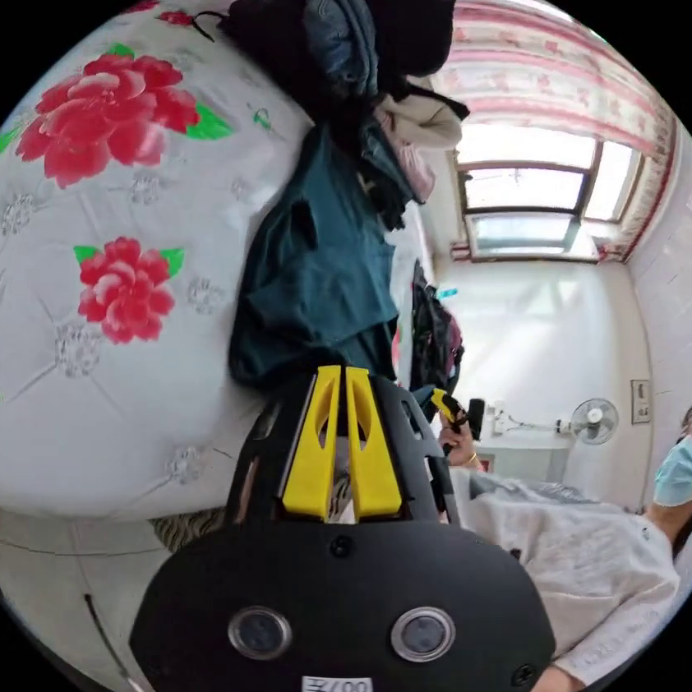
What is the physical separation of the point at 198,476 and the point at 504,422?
7.804 feet

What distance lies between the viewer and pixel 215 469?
0.516 feet

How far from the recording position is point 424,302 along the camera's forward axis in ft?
3.379

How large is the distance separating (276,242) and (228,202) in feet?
0.231

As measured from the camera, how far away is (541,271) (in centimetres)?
179.7

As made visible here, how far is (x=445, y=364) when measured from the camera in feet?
3.404

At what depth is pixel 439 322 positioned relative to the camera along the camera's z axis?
105.6 centimetres

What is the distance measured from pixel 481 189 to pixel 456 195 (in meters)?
0.349

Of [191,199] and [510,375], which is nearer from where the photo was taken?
[191,199]

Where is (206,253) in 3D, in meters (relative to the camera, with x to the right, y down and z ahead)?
(-0.120, -0.082, 0.171)

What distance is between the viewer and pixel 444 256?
2.369m

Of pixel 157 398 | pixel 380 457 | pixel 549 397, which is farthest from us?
pixel 549 397

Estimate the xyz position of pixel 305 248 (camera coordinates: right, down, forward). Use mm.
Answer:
(-54, -130, 291)

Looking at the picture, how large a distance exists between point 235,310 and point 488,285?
99.30 inches

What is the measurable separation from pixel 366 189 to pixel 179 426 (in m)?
0.673

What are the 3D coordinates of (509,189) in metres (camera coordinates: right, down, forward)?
(1.567, -1.558, 1.605)

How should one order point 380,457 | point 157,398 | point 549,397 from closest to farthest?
point 380,457 < point 157,398 < point 549,397

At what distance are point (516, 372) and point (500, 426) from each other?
1.754 ft

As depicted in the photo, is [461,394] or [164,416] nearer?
[164,416]

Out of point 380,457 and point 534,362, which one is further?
point 534,362

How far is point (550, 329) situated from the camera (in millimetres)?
1699

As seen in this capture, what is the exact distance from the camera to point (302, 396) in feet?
0.313

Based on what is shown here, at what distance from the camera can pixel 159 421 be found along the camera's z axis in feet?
0.407
